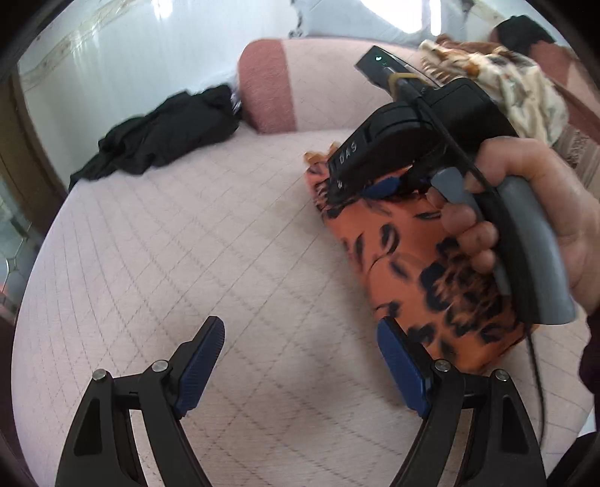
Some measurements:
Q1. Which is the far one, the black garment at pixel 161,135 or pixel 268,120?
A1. Pixel 268,120 is farther.

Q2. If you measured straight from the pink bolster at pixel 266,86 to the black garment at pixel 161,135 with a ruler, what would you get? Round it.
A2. About 23 centimeters apart.

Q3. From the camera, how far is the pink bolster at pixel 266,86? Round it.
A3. 38 centimeters or so.

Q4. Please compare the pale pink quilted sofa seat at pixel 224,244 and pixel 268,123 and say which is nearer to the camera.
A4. The pale pink quilted sofa seat at pixel 224,244, I think.

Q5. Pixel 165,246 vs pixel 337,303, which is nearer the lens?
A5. Looks like pixel 337,303.

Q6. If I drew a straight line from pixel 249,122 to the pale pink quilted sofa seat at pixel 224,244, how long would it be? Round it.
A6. It comes to 36 centimeters.

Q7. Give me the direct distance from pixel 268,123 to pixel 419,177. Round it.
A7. Somewhere around 37 centimeters.

